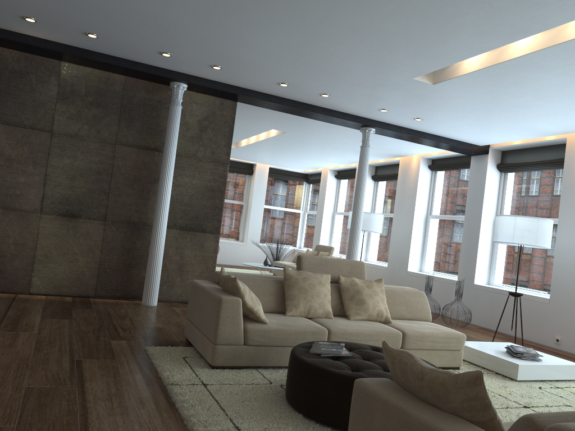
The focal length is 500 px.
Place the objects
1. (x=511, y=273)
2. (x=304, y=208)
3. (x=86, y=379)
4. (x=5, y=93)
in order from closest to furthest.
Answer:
(x=86, y=379), (x=5, y=93), (x=511, y=273), (x=304, y=208)

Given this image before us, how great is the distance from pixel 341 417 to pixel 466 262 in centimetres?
633

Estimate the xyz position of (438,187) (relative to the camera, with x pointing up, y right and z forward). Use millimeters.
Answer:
(562, 3058, 10062)

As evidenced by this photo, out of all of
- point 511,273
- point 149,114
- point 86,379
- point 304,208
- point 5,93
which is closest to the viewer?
point 86,379

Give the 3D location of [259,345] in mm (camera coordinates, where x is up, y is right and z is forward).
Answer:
(-1048, -229, 4015)

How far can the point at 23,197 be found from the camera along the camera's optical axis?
602 cm

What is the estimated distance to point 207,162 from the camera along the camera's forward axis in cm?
693

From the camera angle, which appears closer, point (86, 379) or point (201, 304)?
point (86, 379)

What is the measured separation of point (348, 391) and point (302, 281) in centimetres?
183

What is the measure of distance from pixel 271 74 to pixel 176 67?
1201 millimetres

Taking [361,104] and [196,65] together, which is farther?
[361,104]

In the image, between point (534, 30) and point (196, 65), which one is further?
point (196, 65)

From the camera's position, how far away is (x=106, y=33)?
5273 millimetres

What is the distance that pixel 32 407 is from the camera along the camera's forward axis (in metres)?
2.79

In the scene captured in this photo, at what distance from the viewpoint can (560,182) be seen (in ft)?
24.9

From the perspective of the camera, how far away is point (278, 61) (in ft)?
17.9

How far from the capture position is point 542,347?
6.92 metres

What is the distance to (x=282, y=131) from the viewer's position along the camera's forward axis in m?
9.51

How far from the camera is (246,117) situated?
27.8 feet

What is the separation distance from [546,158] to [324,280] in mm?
4911

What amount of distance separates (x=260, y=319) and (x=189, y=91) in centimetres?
391

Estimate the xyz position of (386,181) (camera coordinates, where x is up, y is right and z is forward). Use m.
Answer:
(0.80, 2.34, 11.74)

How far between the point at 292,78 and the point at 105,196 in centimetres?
281
